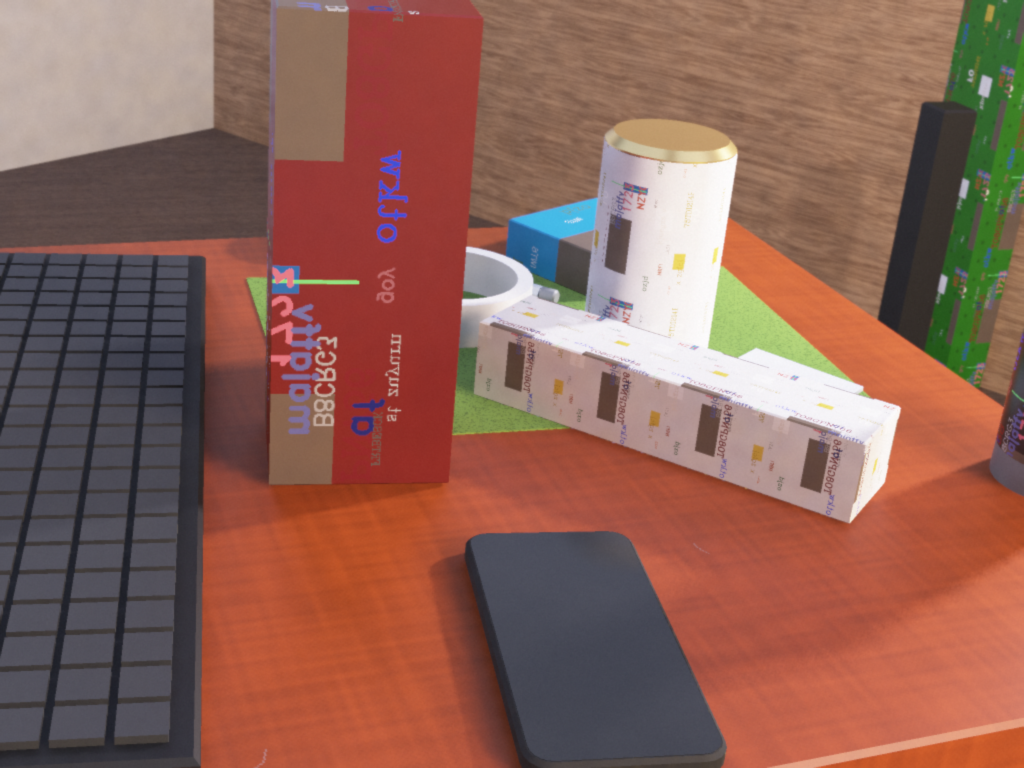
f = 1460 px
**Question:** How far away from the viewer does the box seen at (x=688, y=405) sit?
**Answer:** 65.3 centimetres

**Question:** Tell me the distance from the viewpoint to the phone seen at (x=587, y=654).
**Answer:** 51.5 centimetres

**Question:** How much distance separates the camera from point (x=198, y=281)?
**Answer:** 78.5 centimetres

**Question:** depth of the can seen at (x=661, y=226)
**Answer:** 70.9 centimetres

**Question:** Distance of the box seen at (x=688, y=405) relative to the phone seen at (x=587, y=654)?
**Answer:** 17.1 centimetres

